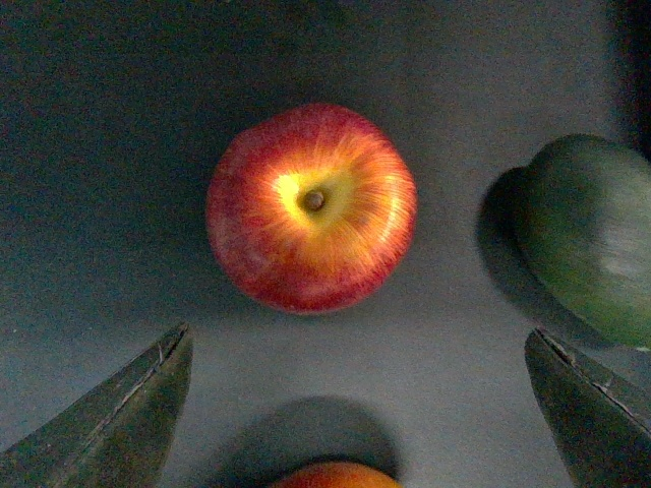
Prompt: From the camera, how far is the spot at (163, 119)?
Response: Around 195 millimetres.

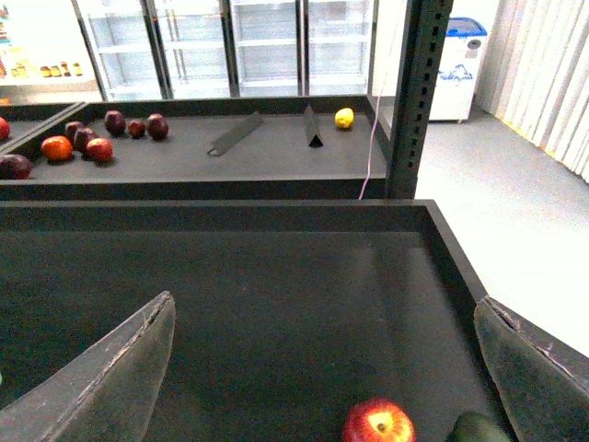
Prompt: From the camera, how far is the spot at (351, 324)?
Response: Around 608 millimetres.

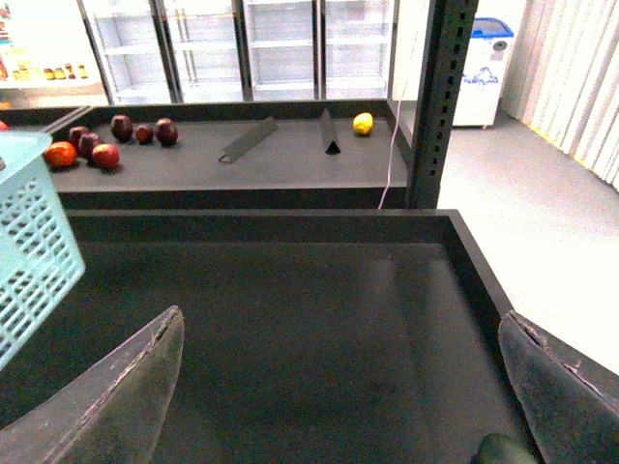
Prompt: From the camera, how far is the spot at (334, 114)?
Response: Around 1502 millimetres.

